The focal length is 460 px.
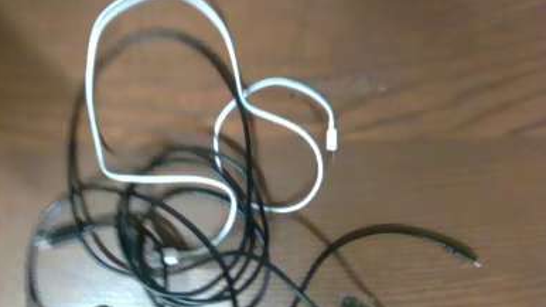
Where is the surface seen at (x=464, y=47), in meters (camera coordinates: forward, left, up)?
(0.417, -0.160, 0.089)

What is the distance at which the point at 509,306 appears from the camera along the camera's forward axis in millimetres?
410

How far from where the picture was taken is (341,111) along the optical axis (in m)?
0.406

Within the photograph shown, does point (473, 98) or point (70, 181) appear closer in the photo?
point (70, 181)

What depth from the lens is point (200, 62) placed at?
0.399 meters

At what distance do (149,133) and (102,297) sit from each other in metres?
0.151

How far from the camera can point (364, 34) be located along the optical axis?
0.411m

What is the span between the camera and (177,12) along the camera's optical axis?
399 millimetres

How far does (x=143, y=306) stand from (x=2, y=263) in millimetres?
133

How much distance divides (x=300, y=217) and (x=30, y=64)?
0.273 metres

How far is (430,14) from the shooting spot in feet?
1.365

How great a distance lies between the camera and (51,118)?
1.267ft

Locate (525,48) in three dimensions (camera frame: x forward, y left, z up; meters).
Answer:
(0.421, -0.211, 0.087)

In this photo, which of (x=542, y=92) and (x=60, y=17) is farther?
(x=542, y=92)

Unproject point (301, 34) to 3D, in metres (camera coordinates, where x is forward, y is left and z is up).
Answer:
(0.407, -0.023, 0.101)

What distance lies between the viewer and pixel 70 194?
0.384m

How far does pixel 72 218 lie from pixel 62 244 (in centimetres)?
2.4

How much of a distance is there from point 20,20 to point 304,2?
0.250 meters

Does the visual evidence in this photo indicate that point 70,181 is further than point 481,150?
No

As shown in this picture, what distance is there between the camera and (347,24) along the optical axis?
0.410 m

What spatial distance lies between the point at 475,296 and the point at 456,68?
7.67 inches
